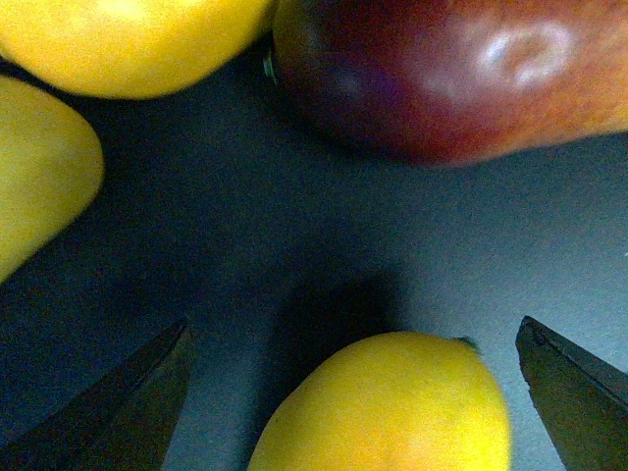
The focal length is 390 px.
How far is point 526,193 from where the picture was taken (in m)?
0.136

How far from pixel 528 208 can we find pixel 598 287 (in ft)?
0.118

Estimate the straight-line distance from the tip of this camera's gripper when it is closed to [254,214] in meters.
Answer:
0.058

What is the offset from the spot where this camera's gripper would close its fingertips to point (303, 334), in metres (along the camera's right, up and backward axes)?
(-0.012, -0.010, -0.035)

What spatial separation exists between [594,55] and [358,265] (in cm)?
8.5

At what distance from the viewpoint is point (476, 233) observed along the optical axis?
136 millimetres

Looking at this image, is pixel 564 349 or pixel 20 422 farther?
pixel 20 422

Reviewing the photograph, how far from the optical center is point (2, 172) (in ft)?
0.324

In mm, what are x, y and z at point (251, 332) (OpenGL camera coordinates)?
(-22, -32, -136)

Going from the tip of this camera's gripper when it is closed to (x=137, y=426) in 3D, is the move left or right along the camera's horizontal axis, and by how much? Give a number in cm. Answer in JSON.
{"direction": "left", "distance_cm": 4.1}

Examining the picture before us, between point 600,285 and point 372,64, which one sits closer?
point 372,64

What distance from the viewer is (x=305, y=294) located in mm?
136

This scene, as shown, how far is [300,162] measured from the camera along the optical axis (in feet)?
0.458

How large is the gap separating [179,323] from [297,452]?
41 millimetres

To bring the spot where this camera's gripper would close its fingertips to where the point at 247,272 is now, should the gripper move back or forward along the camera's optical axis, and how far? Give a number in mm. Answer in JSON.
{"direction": "forward", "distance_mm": 38}

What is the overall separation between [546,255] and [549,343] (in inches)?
2.28

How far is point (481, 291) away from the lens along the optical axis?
13.4 centimetres

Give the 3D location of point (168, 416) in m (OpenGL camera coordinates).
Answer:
(-0.032, -0.039, -0.086)

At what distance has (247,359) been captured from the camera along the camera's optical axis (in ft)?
0.445

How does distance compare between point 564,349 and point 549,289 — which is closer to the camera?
point 564,349

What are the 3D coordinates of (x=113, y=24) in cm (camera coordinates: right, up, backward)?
(-5.1, 5.5, -9.8)

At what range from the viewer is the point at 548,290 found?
134 millimetres

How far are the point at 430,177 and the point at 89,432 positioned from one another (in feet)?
0.394

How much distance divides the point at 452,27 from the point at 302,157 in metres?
0.069

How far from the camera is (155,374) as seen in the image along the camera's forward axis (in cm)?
7.9
